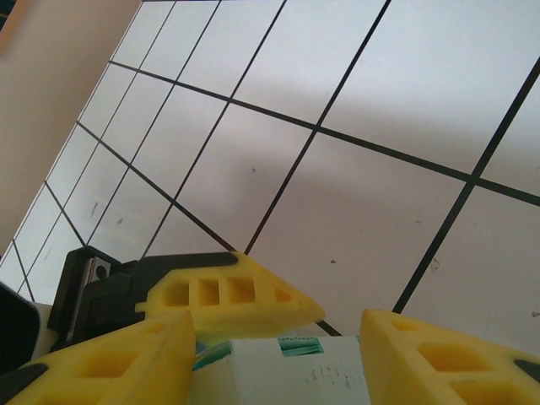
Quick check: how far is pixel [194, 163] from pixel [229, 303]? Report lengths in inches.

around 7.5 in

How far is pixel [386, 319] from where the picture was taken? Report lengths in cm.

around 8.2 cm

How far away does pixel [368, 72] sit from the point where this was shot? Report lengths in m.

around 0.211 m

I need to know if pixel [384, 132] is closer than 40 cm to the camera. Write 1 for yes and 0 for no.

1

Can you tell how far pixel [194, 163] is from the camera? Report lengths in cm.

around 29.0 cm

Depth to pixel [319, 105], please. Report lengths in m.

around 0.226 m

